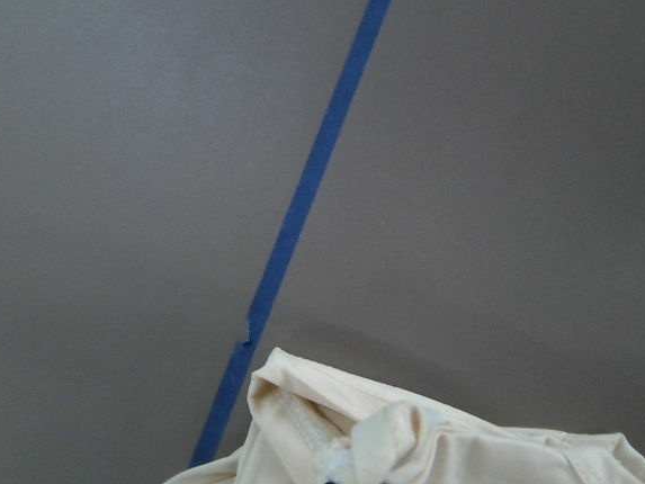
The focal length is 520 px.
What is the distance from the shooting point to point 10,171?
0.273 meters

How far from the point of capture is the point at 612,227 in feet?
0.749

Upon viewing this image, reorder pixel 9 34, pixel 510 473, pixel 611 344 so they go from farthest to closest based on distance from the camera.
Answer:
pixel 9 34 → pixel 611 344 → pixel 510 473

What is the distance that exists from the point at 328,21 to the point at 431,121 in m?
0.071

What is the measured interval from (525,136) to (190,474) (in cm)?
21.3

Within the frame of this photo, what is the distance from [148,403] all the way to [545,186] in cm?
21.2

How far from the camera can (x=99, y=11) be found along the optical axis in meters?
0.273

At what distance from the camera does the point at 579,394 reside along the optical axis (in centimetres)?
22.5

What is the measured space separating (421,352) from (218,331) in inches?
3.75

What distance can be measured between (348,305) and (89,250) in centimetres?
13.5

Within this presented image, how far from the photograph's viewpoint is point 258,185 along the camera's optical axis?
0.829 ft

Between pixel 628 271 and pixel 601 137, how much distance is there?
0.195 feet

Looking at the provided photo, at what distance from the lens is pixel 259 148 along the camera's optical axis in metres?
0.254

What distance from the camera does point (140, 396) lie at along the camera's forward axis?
253mm

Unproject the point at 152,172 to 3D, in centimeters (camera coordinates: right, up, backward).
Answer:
(-8.6, 3.5, -26.1)

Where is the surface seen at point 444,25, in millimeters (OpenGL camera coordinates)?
(57, 102, -245)

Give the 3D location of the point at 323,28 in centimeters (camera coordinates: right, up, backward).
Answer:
(0.1, 10.5, -25.3)

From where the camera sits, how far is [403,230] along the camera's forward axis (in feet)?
0.792

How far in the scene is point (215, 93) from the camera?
260 millimetres

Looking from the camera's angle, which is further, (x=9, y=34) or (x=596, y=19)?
(x=9, y=34)

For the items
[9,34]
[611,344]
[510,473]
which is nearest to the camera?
[510,473]

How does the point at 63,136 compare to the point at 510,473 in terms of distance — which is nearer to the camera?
the point at 510,473

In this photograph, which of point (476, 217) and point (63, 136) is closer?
point (476, 217)
